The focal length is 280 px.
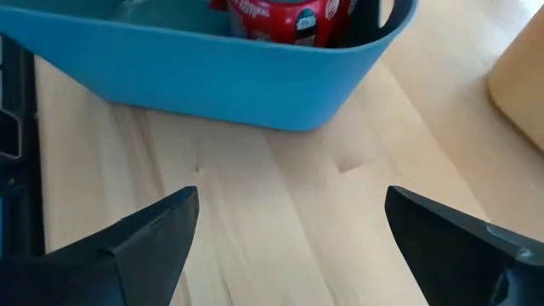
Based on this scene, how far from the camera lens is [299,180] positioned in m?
0.23

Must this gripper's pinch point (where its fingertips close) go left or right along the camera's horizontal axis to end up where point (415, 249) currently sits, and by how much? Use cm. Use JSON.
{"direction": "right", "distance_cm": 3.7}

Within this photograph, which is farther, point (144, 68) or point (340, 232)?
point (340, 232)

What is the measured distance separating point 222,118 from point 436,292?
0.20m

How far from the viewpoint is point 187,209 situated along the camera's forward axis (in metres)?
0.09

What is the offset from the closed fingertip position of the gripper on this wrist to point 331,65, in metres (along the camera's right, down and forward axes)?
(0.019, -0.062, 0.028)

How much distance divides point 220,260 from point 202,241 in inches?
0.78

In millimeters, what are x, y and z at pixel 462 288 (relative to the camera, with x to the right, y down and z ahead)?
(51, 36, 72)

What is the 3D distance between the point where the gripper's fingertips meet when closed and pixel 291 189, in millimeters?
117

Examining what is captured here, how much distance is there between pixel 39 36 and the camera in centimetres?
15.8

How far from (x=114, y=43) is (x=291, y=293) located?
0.20m

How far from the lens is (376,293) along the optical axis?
0.20m

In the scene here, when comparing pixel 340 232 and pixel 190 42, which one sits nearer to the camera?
pixel 190 42

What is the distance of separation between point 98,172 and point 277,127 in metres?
0.16

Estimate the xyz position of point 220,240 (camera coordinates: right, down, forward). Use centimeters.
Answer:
(-3.9, 6.6, 21.0)

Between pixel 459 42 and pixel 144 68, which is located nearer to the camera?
pixel 144 68

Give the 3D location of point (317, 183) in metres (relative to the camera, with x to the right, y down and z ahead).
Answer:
(0.038, 0.025, 0.228)

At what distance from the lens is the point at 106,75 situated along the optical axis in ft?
0.63

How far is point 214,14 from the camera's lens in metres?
0.30

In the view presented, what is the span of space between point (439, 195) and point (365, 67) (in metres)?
0.14

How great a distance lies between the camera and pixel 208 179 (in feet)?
0.75

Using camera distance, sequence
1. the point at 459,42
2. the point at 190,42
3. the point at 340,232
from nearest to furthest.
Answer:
the point at 190,42 < the point at 340,232 < the point at 459,42

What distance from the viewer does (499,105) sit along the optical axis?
24.8cm

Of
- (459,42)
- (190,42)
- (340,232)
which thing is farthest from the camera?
(459,42)

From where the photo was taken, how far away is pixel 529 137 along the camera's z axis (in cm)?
23.7

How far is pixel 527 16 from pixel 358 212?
0.30 metres

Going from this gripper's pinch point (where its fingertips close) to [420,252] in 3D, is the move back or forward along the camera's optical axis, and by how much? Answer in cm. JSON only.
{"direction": "back", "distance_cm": 2.1}
